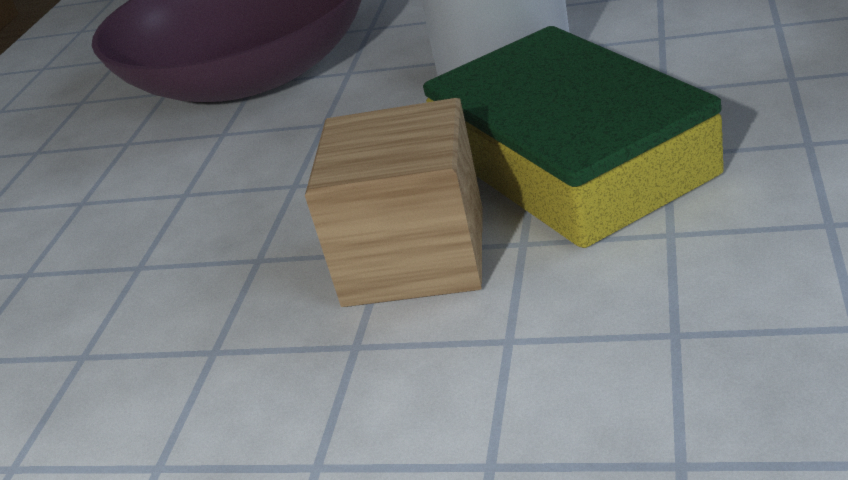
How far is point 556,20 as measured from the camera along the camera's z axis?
459 mm

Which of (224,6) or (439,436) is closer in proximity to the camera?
(439,436)

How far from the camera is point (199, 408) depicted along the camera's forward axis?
338 millimetres

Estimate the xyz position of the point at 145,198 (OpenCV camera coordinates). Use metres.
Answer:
(-0.130, -0.019, 0.465)

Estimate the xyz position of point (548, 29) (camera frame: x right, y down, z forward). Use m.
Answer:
(0.056, -0.094, 0.445)

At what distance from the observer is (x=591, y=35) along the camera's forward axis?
508mm

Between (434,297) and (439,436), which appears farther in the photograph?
(434,297)

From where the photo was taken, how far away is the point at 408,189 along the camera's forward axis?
13.14 inches

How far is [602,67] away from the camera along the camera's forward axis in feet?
1.329

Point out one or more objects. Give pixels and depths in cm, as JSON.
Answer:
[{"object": "bowl", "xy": [216, 37], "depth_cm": 59.1}]

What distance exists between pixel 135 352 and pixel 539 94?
185 mm

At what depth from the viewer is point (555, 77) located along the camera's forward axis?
16.00 inches

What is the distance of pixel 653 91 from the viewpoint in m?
0.381

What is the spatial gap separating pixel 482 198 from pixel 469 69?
0.198 feet

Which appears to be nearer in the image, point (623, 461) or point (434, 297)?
point (623, 461)

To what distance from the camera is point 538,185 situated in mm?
371

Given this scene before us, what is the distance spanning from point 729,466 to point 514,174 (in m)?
0.149

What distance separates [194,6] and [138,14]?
0.035 metres
